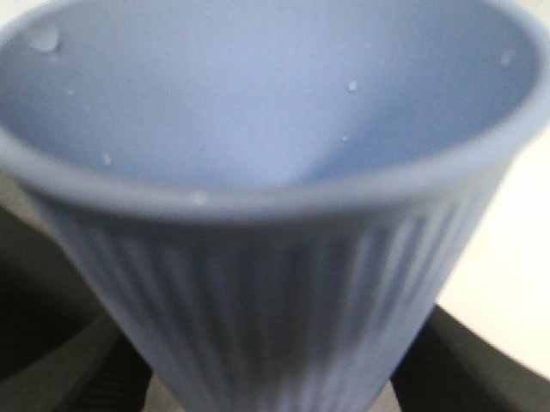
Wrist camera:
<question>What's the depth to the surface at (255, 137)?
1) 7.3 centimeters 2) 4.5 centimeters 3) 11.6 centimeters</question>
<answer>3</answer>
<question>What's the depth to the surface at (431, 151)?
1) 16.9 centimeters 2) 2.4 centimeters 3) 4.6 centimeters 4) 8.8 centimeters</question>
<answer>4</answer>
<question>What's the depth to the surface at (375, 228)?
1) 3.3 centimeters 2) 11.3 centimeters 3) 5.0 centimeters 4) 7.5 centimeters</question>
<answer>3</answer>
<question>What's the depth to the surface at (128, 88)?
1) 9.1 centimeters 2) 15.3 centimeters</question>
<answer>1</answer>
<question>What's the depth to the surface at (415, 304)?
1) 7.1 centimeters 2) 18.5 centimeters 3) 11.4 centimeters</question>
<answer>1</answer>
